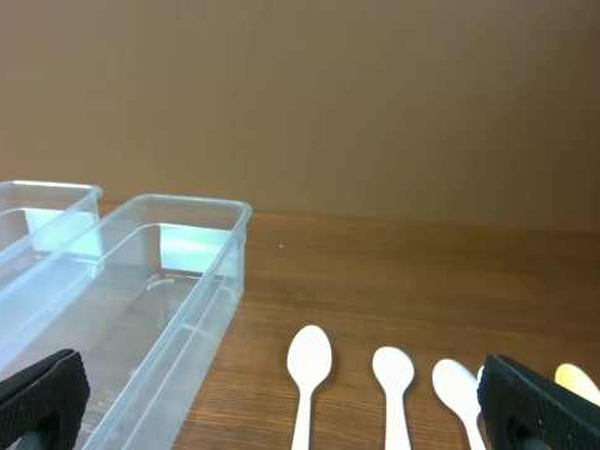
### Would the claim 'the yellow spoon near (x=574, y=379) sits to the left of the white spoon near (x=393, y=368) from the camera's view' be accurate?
no

### If the yellow spoon near (x=574, y=379) is towed to the right on screen, is it being pulled toward the white spoon near (x=393, y=368)?
no

